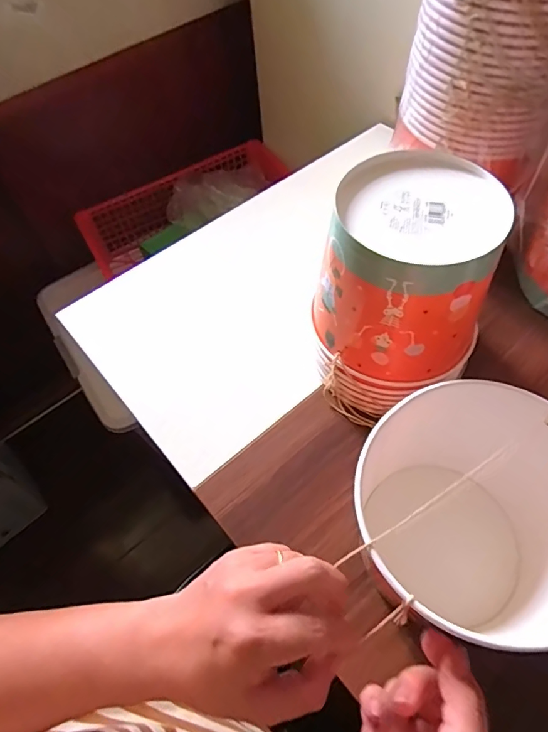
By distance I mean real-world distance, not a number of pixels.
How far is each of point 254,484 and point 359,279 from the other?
21.2 cm

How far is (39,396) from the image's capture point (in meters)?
1.267

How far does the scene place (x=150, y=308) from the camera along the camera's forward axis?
62.9 cm

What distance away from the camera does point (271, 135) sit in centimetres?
114.9

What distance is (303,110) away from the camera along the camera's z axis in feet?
3.727

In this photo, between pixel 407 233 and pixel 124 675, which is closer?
pixel 124 675

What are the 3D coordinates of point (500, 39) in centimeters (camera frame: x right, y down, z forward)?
(18.7, -26.9, 38.1)

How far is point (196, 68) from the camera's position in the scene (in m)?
1.008

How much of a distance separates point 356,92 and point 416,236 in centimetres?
97.9

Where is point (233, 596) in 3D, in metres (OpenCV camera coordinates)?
(-0.022, 0.124, 0.249)

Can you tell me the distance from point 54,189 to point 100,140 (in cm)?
14.3

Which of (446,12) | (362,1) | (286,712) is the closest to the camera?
(286,712)

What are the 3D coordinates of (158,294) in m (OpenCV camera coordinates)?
(-0.157, -0.097, 0.626)

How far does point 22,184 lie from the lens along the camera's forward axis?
0.922 m

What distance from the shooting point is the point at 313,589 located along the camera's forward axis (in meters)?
0.254

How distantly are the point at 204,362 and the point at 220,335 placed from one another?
4.9 centimetres

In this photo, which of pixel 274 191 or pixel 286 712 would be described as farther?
pixel 274 191

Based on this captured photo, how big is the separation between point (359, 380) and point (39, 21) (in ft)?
3.144

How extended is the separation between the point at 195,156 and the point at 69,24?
350mm

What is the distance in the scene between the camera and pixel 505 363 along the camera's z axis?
1.601 ft

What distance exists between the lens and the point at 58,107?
33.42 inches

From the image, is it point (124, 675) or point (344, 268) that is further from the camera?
point (344, 268)

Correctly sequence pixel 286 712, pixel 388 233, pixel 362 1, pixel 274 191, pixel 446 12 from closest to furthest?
pixel 286 712 < pixel 388 233 < pixel 446 12 < pixel 274 191 < pixel 362 1
